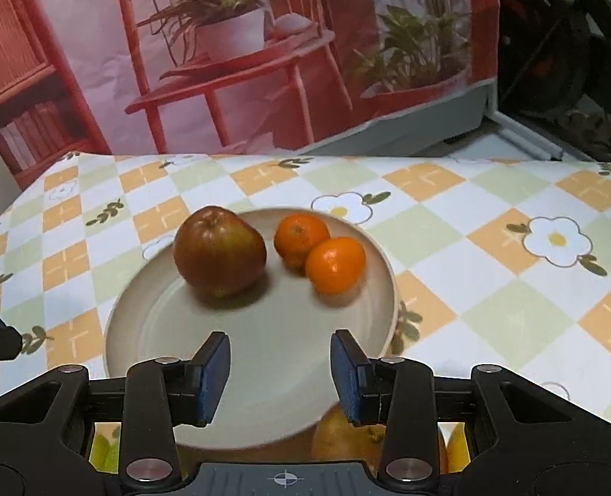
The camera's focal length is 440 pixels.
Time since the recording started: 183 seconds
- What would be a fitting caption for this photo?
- A robot gripper hovers before a plate of fruit on a checked, flowery tablecloth.
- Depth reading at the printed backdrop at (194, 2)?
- Estimated at 73.0 centimeters.
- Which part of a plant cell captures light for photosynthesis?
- The chloroplast
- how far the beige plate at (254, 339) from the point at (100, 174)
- Looks like 37.1 centimeters.
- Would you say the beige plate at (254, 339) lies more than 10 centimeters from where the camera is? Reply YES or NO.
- YES
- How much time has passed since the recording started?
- 183 seconds have passed since the recording started.
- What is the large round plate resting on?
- A patterned tablecloth
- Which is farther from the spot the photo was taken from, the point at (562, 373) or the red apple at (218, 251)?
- I think the red apple at (218, 251).
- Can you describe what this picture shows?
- A black two-fingered gripper faces a pale plate holding a reddish-brown fruit and two small orange fruits, with more fruit partly hidden near the gripper and a printed scene of red furniture and potted plants behind.
